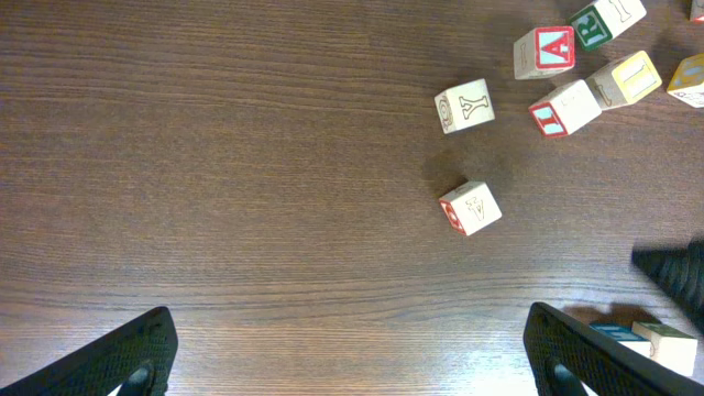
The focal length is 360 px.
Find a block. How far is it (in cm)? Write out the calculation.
Position in the image: (468, 204)
Edge pixels: (459, 187), (481, 228)
Apparent span = √((481 - 459)² + (228 - 187)²) = 47 px
Real span ≈ 3.4 cm
Depth = focal length · real span / apparent span = 360 · 3.4 / 47 = 26.0 cm
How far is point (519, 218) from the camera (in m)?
0.30
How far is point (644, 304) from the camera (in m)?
0.31
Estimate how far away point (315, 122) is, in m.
0.28
